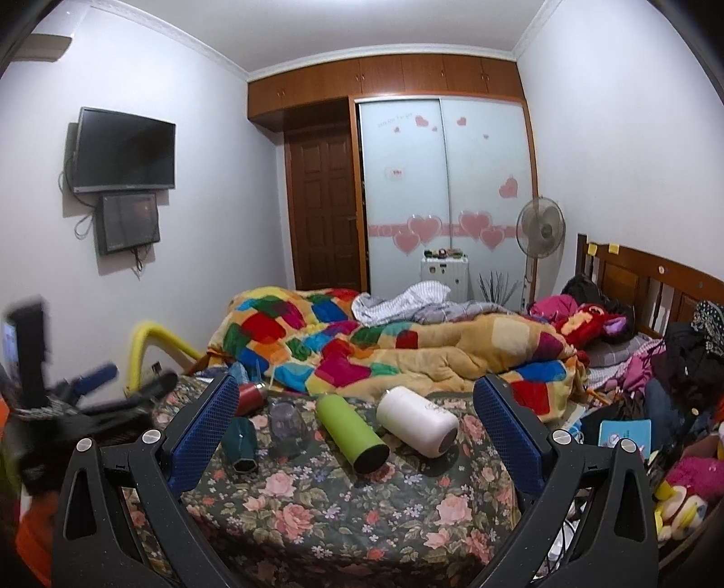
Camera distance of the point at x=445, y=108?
It's roughly 184.3 cm from the lens.

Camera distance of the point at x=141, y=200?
It's roughly 110.5 cm from the lens.

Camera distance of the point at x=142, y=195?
It's roughly 110.2 cm from the lens.

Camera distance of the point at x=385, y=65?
It's roughly 178.4 cm from the lens.

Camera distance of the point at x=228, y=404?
It's roughly 10.4 cm from the lens.

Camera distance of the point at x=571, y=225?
It's roughly 142.2 cm from the lens.

